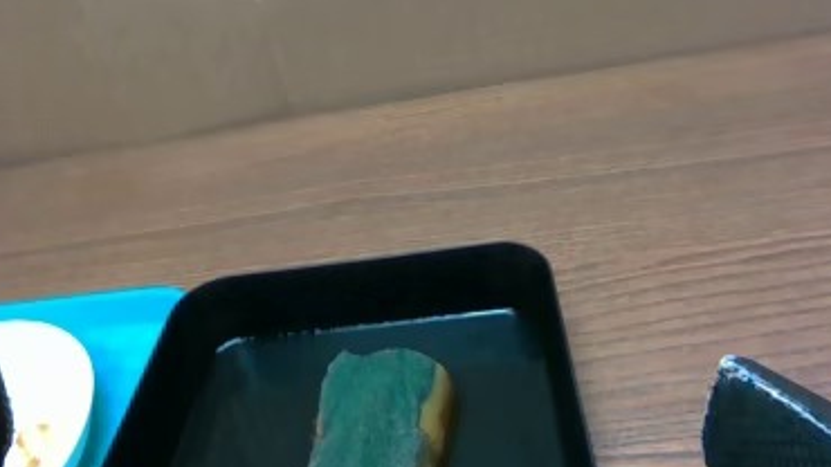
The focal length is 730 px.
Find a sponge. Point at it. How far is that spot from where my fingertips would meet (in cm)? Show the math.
Where the fingertips would meet: pixel (351, 394), depth ≈ 9.5 cm
Sponge: pixel (387, 391), depth ≈ 30.0 cm
Forward = object depth - fingertip depth = 30.0 - 9.5 = 20.5 cm
Right of the fingertips ≈ 1.4 cm
Down from the fingertips ≈ 7.4 cm
Straight-line distance = √(forward² + right² + down²) = √(20.5² + 1.4² + 7.4²) = 21.8 cm
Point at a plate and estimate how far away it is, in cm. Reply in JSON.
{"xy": [41, 358], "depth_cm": 38.9}
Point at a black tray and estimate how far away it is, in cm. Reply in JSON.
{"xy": [207, 456], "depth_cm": 32.1}
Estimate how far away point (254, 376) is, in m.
0.360
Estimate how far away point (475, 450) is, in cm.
29.5
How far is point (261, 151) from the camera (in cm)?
60.9
